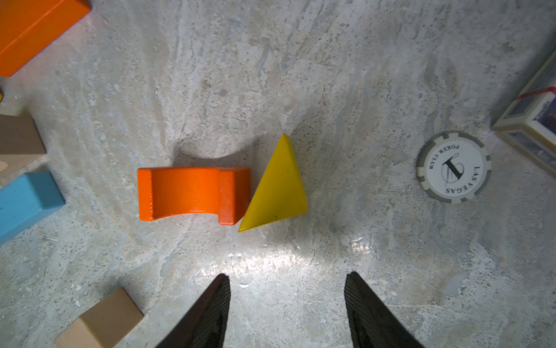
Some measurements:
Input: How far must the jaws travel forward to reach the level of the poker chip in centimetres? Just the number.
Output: 4.9
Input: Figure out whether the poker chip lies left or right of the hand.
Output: right
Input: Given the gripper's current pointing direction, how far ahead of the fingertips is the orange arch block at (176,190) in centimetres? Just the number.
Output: 3.7
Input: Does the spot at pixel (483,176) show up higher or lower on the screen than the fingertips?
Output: higher
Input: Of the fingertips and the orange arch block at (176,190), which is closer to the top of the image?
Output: the orange arch block at (176,190)
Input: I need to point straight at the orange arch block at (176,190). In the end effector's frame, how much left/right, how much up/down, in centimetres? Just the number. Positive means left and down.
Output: (+6.3, -2.7)
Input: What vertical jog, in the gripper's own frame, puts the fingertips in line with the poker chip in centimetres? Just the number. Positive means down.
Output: -4.1
